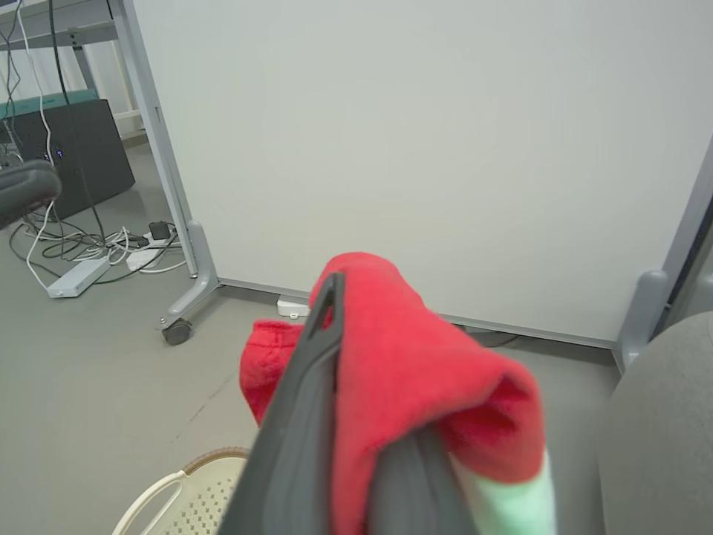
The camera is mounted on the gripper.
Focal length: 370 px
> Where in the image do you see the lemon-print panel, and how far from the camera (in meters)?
I'd need a view that shows the lemon-print panel, and this one doesn't.
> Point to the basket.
(x=191, y=490)
